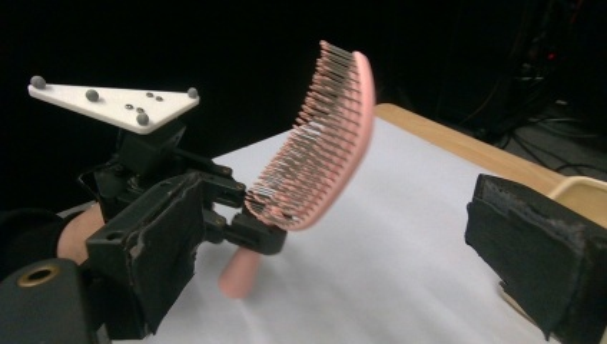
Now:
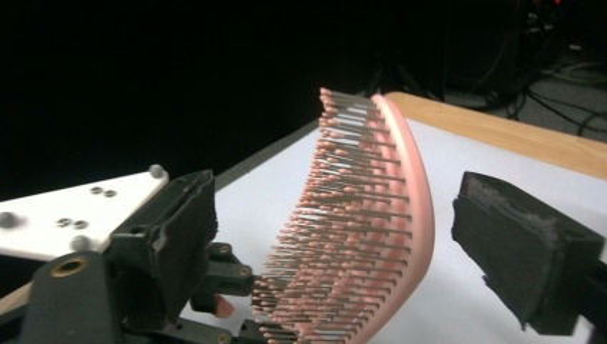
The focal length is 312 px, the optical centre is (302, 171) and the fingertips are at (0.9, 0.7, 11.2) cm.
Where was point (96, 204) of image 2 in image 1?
[149, 103]
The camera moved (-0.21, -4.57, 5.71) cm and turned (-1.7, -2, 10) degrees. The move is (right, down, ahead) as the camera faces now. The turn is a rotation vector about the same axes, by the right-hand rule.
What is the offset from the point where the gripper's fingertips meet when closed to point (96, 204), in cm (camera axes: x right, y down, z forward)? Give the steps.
In image 1: (149, 103)
Lens distortion: small
Without the rotation = (149, 103) rotated by (1.7, 2, -10) degrees = (151, 121)
Disparity in y = 121 - 204 = -83 px
Pixels from centre = 121 - 171 = -50 px
Depth = (focal length × move down - pixels from centre × move ahead) / disparity = (312 × (-4.57) - (-50) × 5.71) / (-83) = (-1425.84 - (-285.5)) / (-83) = -1140.34 / (-83) = 13.7 cm
Right of the camera = (x - centre x) × depth / focal length = (96 - 302) × 13.7 / 312 = -9.0 cm
Down from the camera = (y - centre y) × depth / focal length = (204 - 171) × 13.7 / 312 = 1.4 cm
From the fingertips = (right, down, depth) - fingertips = (-9.0, 1.4, 13.7) - (0.9, 0.7, 11.2) = (-9.9, 0.7, 2.5) cm
If I closed now, would that point be between the fingertips? no
